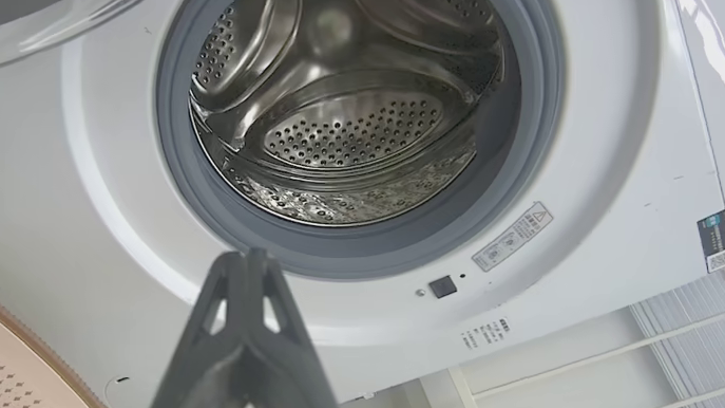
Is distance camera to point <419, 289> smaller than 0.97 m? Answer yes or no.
Yes
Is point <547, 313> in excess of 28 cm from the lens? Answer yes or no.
Yes
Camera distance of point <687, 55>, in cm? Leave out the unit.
45.0
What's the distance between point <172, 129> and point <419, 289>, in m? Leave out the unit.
0.303
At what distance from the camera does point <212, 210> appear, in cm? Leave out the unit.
50.4
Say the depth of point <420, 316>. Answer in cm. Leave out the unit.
58.2
